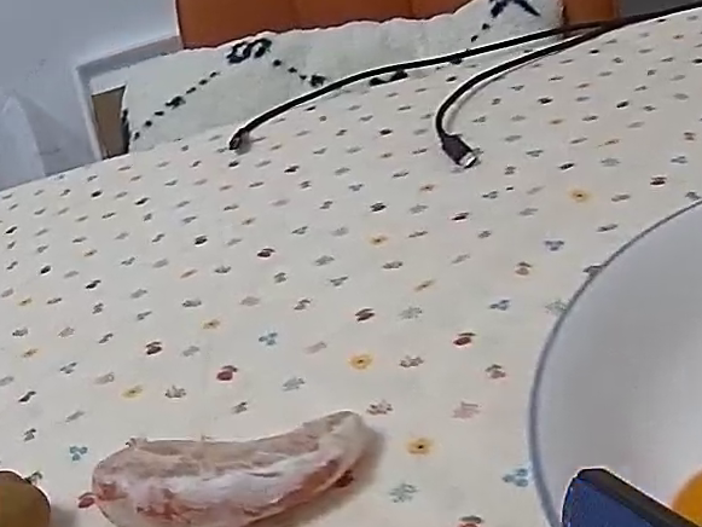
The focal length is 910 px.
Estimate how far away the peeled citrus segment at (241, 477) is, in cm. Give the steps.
True span ≈ 8.0 cm
Endpoints: (95, 498), (355, 462)
Span in the image = √((355 - 95)² + (498 - 462)²) = 262 px
Depth = focal length · true span / span in the image = 910 · 8.0 / 262 = 27.8 cm
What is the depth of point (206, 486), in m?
0.252
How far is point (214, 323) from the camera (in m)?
0.367
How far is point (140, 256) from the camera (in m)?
0.444
